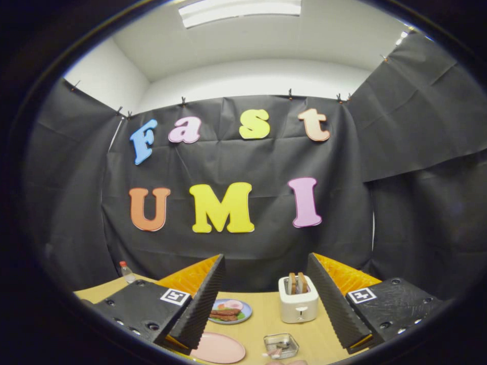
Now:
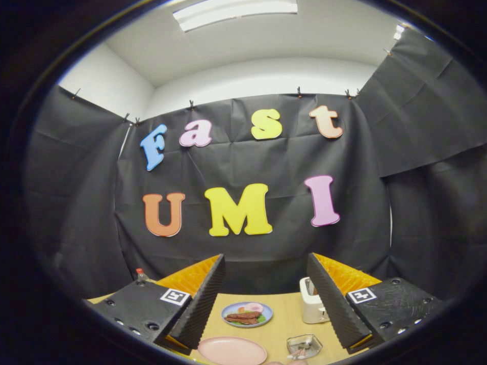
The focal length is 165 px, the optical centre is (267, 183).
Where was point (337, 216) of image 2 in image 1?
[319, 219]
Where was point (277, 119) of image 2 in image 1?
[265, 119]
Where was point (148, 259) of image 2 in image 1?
[131, 253]
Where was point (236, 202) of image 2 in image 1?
[220, 200]
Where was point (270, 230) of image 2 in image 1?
[252, 229]
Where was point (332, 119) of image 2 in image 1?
[320, 122]
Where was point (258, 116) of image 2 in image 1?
[247, 116]
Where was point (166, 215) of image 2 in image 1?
[151, 210]
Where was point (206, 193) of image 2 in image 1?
[191, 189]
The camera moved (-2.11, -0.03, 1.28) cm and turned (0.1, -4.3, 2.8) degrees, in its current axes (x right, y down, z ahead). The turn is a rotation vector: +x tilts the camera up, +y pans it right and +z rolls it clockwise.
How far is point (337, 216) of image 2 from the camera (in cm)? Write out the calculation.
Same point in image 1: (319, 219)
Lens distortion: too large to triangulate
Depth by eye ~ 79.5 cm
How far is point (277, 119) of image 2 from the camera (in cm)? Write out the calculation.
Same point in image 1: (265, 119)
Lens distortion: too large to triangulate
Depth by eye ~ 97.3 cm
